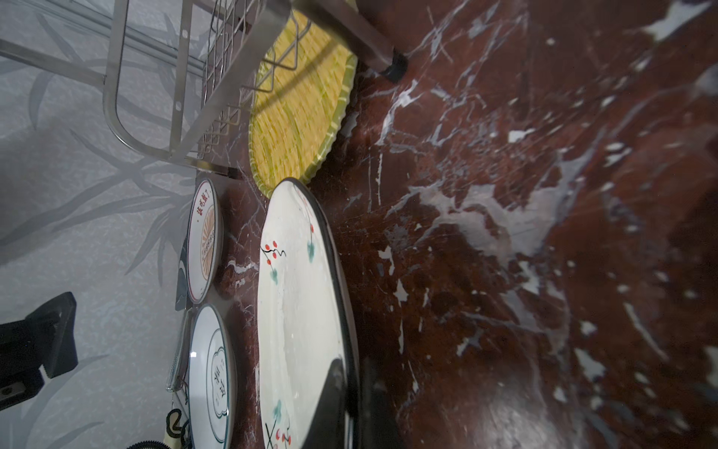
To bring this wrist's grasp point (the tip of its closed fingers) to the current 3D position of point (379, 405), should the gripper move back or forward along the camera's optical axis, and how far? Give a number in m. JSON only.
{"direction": "back", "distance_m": 0.025}

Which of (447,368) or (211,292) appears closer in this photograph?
(447,368)

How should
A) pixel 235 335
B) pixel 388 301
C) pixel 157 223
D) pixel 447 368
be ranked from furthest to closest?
pixel 157 223 > pixel 235 335 > pixel 388 301 > pixel 447 368

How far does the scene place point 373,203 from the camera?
173 millimetres

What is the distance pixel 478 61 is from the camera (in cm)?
12.7

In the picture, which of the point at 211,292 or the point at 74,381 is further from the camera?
the point at 74,381

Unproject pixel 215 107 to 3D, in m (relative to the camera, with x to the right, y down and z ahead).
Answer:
(-0.105, -0.087, 0.198)

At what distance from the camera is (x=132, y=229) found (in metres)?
0.591

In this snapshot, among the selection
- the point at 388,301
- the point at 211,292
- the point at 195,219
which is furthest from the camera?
the point at 195,219

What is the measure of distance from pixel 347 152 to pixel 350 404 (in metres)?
0.160

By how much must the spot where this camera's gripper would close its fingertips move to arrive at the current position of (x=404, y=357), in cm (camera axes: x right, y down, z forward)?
(3.3, 2.0, 5.2)

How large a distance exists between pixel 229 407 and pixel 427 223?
28.8cm

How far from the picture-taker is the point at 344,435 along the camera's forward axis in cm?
6.7

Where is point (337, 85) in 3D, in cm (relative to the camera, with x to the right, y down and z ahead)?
(-0.9, -9.9, 18.9)

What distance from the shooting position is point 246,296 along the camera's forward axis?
0.323m

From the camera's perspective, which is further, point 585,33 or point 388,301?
point 388,301

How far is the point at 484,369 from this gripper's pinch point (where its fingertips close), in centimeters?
6.6

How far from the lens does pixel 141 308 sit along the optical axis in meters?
0.590

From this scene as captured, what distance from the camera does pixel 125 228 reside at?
1.909 ft

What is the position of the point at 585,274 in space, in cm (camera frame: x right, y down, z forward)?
(8.6, 1.6, 9.2)

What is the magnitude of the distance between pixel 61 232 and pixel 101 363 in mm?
272

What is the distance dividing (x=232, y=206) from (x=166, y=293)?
15.70 inches

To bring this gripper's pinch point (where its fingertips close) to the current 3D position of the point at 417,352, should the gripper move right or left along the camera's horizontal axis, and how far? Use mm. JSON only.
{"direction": "right", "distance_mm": 39}

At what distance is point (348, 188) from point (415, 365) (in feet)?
0.390

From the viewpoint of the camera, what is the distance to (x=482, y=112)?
12.4 cm

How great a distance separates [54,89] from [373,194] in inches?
30.00

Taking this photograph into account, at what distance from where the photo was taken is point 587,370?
9.0cm
